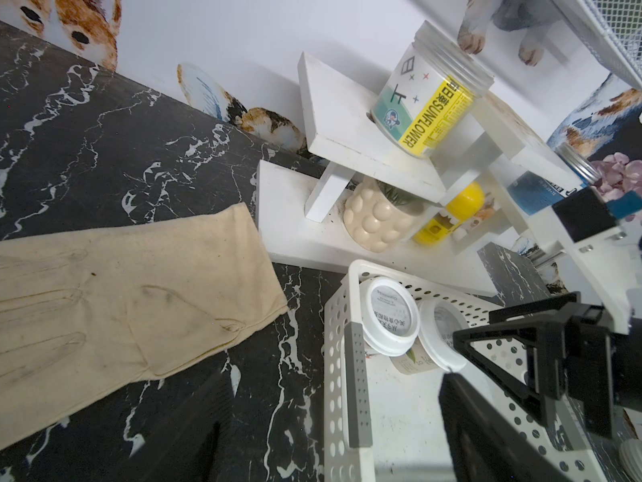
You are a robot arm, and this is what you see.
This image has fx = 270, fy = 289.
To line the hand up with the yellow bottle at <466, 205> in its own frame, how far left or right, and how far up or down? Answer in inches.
right 7.6 in, down 2.3 in
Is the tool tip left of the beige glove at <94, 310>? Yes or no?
no
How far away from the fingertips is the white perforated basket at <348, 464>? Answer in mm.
roughly 137 mm
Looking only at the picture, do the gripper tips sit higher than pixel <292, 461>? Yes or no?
yes
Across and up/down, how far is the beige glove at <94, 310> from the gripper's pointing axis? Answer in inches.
left 7.0 in, down 1.8 in
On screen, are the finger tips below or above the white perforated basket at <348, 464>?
above
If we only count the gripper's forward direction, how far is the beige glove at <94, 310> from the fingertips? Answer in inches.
roughly 3.5 in
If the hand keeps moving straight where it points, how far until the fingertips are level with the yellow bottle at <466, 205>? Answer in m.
roughly 0.323 m
